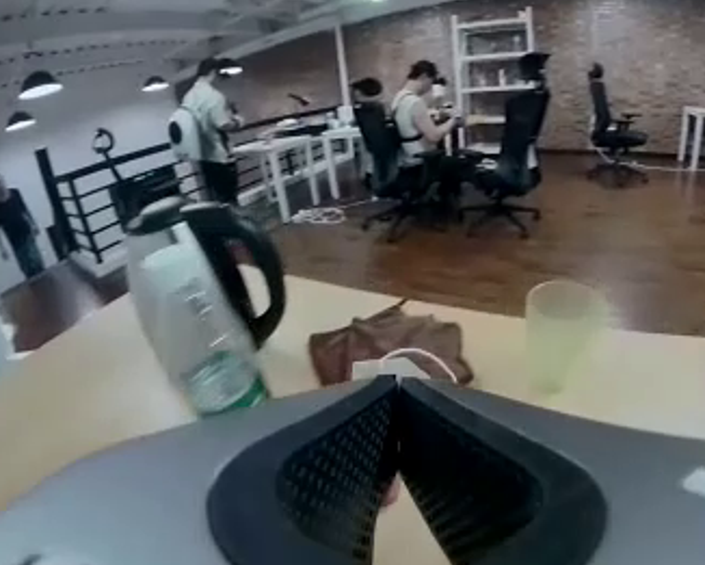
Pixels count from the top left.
(1) Camera distance of the point at (578, 141), in meters? Return JSON.
Solution: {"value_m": 3.63}
(2) Tell me: the point at (682, 258) or the point at (197, 111), which is nearer the camera? Return JSON.
Solution: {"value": "point at (682, 258)"}
(3) Is the point at (433, 124) or the point at (284, 301) the nearer one? Return JSON.
Solution: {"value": "point at (284, 301)"}
